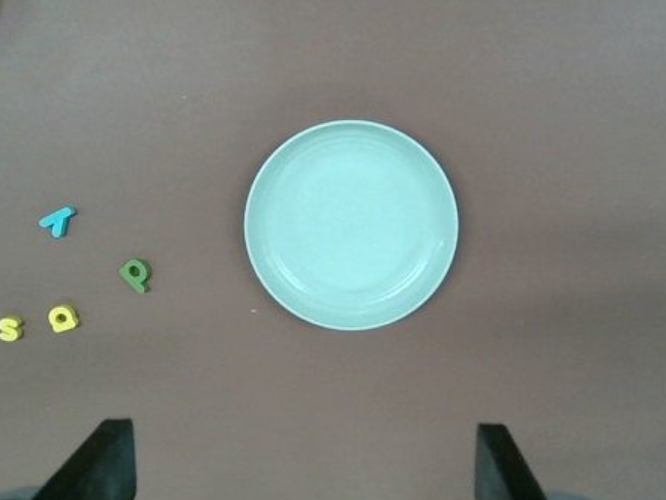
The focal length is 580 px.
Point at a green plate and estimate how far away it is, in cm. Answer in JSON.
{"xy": [351, 227], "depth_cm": 55.9}
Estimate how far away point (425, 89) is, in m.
0.537
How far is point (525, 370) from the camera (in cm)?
58.6
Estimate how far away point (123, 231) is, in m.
0.570
